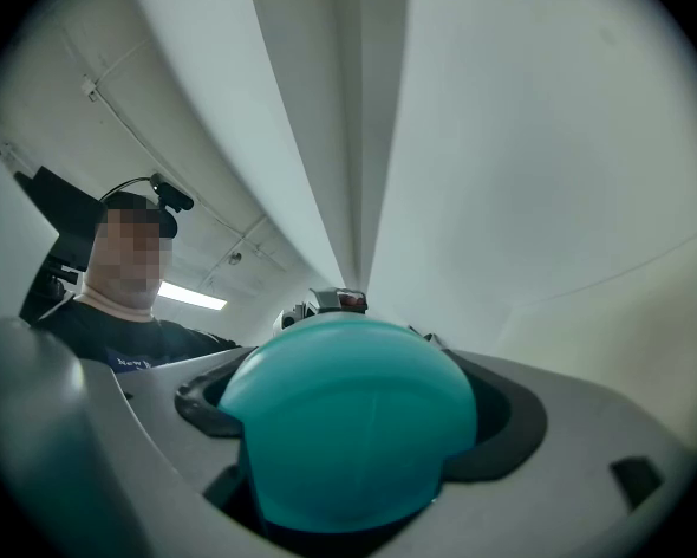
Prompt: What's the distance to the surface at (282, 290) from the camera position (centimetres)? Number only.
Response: 364.7

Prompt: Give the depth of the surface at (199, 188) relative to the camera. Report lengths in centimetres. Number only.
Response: 133.8

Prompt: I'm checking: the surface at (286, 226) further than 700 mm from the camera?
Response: yep

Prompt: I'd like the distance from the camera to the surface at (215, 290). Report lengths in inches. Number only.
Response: 104.6

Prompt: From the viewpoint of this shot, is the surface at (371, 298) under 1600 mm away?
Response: nope

